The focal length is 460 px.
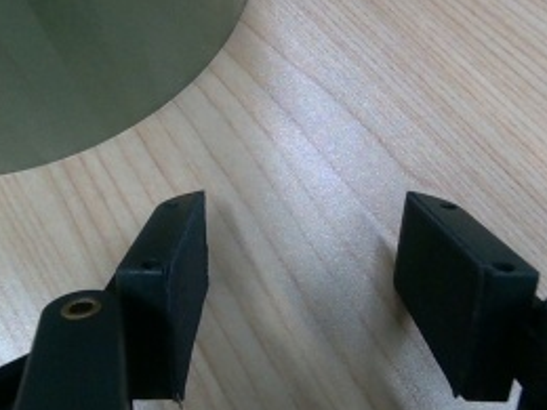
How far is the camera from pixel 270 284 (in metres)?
0.108

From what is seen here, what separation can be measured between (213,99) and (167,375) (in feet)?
0.266

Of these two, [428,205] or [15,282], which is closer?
[428,205]

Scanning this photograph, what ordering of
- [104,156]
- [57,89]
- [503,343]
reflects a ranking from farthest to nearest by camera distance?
[104,156] > [57,89] > [503,343]

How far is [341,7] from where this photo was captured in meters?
0.144

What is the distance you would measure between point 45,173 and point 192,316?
6.5cm

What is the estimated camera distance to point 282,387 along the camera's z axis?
99mm

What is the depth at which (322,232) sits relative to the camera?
11.4cm

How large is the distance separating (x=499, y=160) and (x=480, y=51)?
0.037 metres

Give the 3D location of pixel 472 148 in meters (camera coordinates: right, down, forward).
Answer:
(0.053, -0.015, 0.124)

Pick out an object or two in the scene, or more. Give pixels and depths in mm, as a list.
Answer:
- bin [3,53]: 86 mm

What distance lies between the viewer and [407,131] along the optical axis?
0.414 ft

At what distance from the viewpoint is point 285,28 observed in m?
0.140

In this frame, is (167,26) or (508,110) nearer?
(167,26)

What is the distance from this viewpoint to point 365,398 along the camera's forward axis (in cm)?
9.9

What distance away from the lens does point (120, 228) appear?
113 mm

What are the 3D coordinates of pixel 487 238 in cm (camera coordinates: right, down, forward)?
(3.5, 0.6, 7.6)

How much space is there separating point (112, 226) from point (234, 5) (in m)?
0.073
